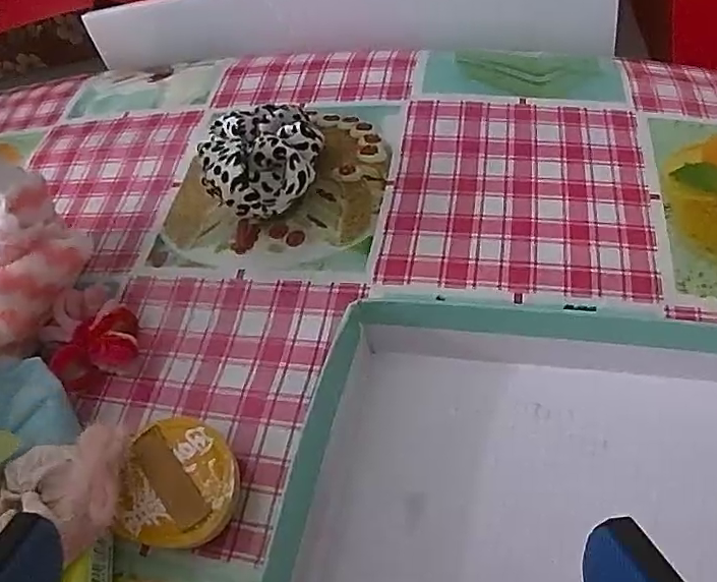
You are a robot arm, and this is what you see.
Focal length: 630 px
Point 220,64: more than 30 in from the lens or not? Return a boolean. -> False
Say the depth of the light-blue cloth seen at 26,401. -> 9 in.
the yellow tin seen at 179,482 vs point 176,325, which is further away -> Point 176,325.
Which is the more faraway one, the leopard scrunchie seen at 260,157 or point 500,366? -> The leopard scrunchie seen at 260,157.
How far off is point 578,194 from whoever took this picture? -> 11 in.
